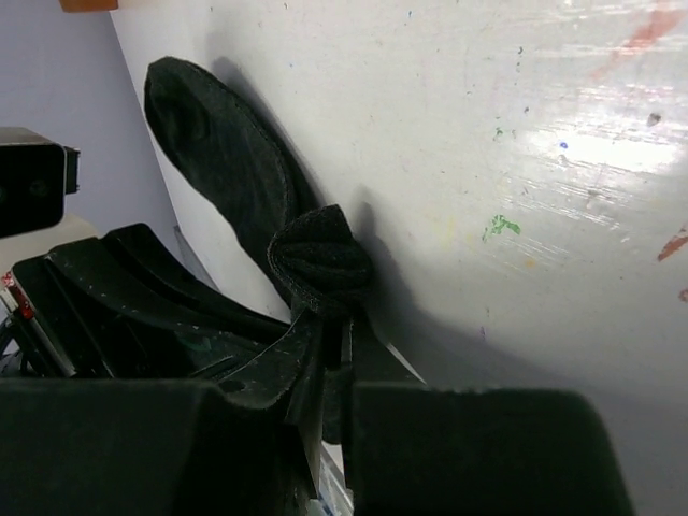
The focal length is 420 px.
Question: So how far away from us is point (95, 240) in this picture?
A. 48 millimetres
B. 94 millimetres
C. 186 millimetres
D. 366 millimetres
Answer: C. 186 millimetres

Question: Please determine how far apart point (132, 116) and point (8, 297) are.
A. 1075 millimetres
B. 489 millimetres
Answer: B. 489 millimetres

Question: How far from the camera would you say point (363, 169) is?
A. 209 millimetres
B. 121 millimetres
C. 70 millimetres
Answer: B. 121 millimetres

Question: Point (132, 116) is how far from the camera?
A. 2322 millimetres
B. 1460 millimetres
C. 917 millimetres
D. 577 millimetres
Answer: D. 577 millimetres

